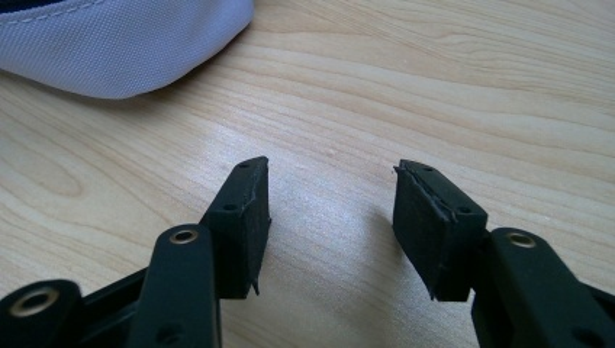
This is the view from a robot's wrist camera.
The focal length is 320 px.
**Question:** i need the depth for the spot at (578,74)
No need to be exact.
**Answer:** ~0.16 meters

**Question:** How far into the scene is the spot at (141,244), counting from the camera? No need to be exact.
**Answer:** ~0.10 meters

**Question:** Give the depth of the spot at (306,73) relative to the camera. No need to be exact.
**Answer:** ~0.14 meters

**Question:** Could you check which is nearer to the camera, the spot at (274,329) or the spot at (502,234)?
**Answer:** the spot at (502,234)

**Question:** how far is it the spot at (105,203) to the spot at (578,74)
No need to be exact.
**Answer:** ~0.22 meters

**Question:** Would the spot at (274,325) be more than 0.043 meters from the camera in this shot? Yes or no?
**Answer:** yes

